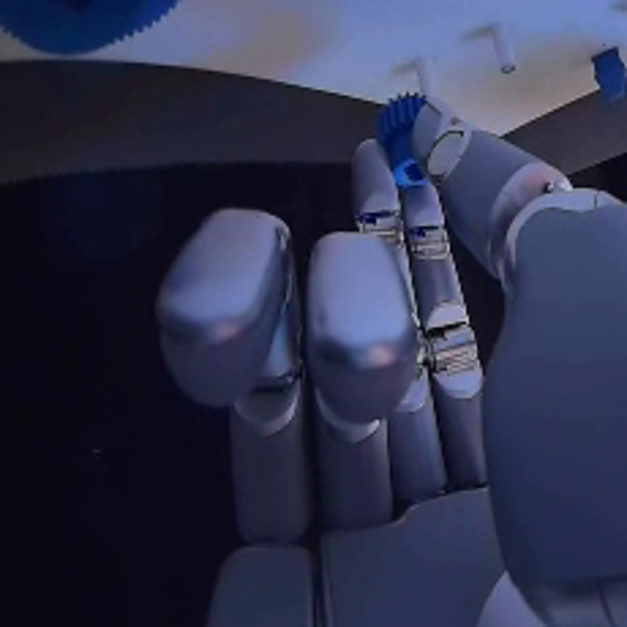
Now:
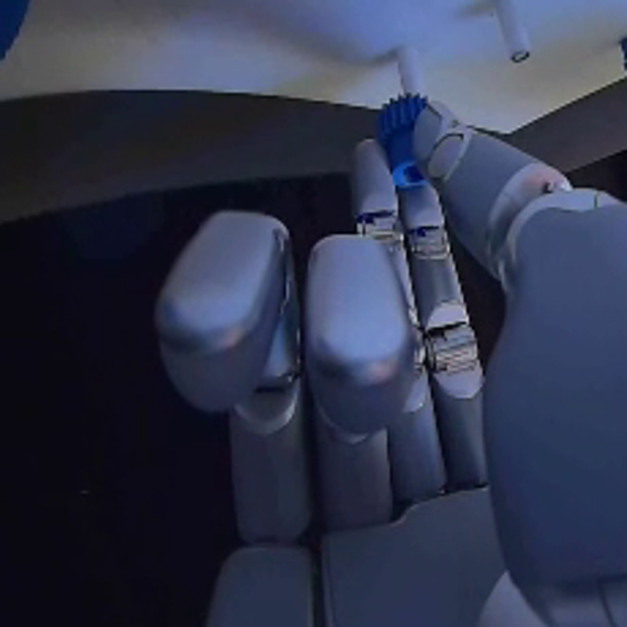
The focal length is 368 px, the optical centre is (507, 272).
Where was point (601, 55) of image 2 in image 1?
[576, 70]
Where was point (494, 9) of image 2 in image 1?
[489, 34]
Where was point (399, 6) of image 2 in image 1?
[419, 31]
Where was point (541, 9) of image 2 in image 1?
[523, 34]
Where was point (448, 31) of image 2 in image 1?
[453, 49]
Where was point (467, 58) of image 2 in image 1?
[466, 70]
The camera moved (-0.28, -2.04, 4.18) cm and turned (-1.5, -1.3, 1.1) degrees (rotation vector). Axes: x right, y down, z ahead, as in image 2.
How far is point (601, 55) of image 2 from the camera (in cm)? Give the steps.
Match in image 1: (576, 70)
Lens distortion: too large to triangulate
Depth by eye: about 19.1 cm
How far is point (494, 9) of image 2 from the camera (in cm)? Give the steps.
Match in image 1: (489, 34)
Lens distortion: too large to triangulate
Depth by eye: about 12.1 cm
